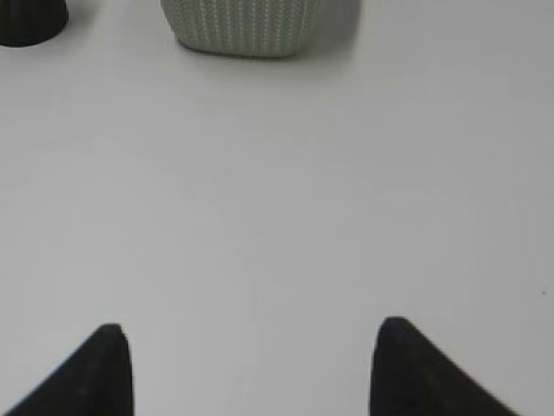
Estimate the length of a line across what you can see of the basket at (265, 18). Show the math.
True size ~ 12.7 cm
Opposite edges: (162, 3), (321, 3)
Apparent size = 321 - 162 = 159 px
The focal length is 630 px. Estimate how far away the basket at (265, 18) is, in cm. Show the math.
Distance = focal length * true size / apparent size = 630 * 12.7 / 159 = 50.3 cm
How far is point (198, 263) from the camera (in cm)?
40.0
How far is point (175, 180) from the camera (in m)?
0.45
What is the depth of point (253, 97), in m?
0.50
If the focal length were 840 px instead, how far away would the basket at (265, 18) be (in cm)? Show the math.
Distance = focal length * true size / apparent size = 840 * 12.7 / 159 = 67.1 cm
